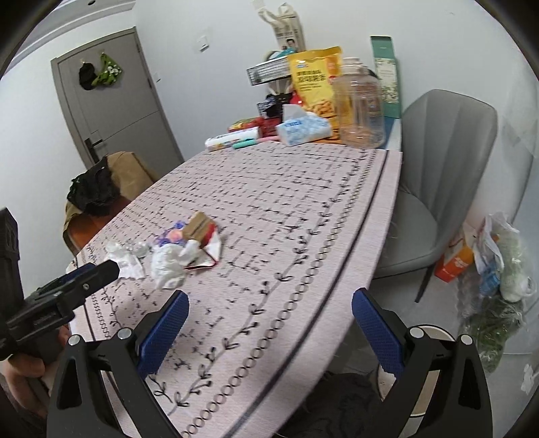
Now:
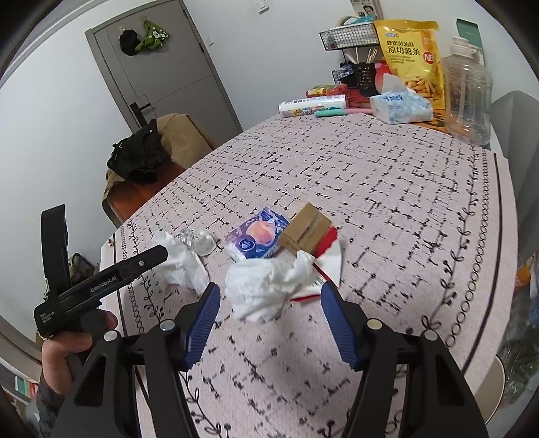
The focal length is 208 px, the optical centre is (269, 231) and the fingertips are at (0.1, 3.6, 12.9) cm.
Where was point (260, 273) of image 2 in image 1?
[164, 251]
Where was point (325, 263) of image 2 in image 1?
[210, 248]
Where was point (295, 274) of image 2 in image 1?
[185, 252]
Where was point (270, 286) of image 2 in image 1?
[172, 260]
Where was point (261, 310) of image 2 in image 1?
[170, 279]
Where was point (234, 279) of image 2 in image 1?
[154, 262]
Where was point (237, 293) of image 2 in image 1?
[155, 269]
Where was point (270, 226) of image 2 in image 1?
[180, 231]
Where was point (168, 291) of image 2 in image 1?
[118, 284]
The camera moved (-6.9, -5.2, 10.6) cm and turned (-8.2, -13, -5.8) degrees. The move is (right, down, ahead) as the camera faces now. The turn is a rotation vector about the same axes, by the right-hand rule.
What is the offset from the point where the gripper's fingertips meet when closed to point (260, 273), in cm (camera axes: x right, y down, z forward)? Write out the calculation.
Match in image 1: (164, 251)
Lens distortion: small
With the camera's turn undone = (164, 251) rotated by (8.2, 13, 5.8) degrees = (218, 213)
Shift in y = 213 - 273 = -60 px
Pixels from centre = 213 - 231 = -18 px
Depth = (focal length · move down - pixels from centre · move ahead) / shift = (208 · (-5.2) - (-18) · 10.6) / (-60) = (-1081.6 - (-190.8)) / (-60) = -890.8 / (-60) = 14.8 cm
Right of the camera = (x - centre x) · depth / focal length = (260 - 269) · 14.8 / 208 = -0.6 cm
Down from the camera = (y - centre y) · depth / focal length = (273 - 231) · 14.8 / 208 = 3.0 cm
From the fingertips = (right, down, depth) - fingertips = (-0.6, 3.0, 14.8) - (0.1, 3.6, 12.9) = (-0.7, -0.6, 1.9) cm
Between the fingers? no
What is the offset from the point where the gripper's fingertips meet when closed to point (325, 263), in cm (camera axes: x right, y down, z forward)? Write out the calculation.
Match in image 1: (210, 248)
Lens distortion: too large to triangulate
Depth by eye ≈ 18.7 cm
Right of the camera ≈ 5.2 cm
Down from the camera ≈ 3.1 cm
From the fingertips = (right, down, depth) - fingertips = (5.2, 3.1, 18.7) - (0.1, 3.6, 12.9) = (5.1, -0.5, 5.8) cm
Between the fingers? no
